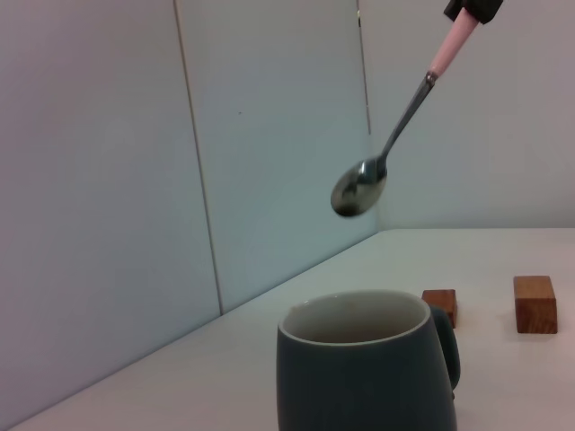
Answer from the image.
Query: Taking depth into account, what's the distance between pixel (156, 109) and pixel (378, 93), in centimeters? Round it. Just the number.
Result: 39
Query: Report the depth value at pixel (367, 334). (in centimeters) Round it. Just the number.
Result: 29
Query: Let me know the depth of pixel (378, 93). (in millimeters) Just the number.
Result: 770
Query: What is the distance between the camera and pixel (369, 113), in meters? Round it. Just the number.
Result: 0.78
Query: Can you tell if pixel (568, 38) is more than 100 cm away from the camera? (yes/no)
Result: no
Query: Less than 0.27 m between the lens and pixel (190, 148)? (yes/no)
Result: no
